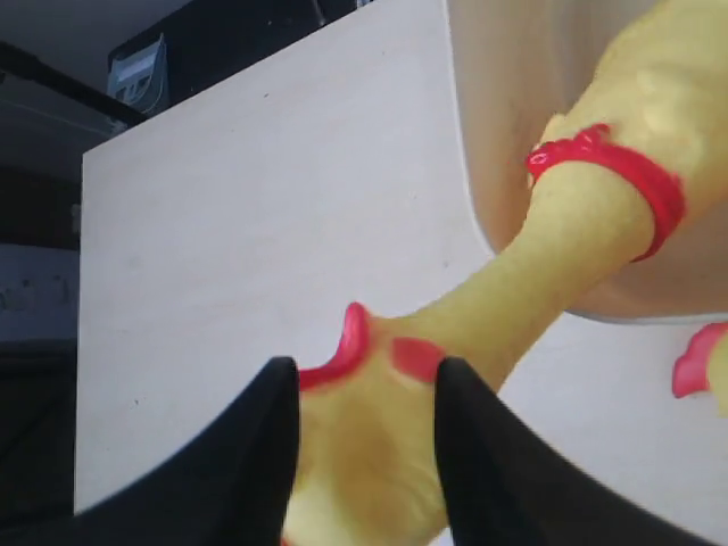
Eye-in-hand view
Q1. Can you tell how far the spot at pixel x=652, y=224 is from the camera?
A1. Around 6.8 in.

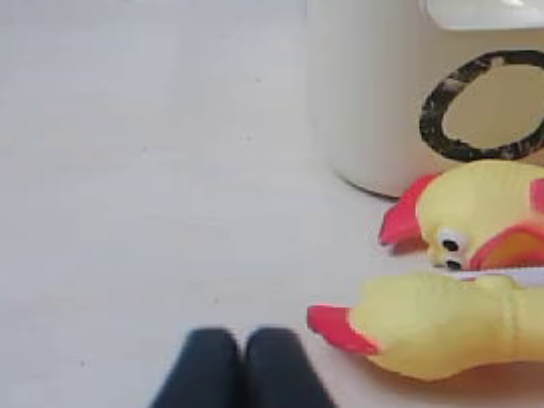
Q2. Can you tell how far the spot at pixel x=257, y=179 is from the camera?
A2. Around 18.7 in.

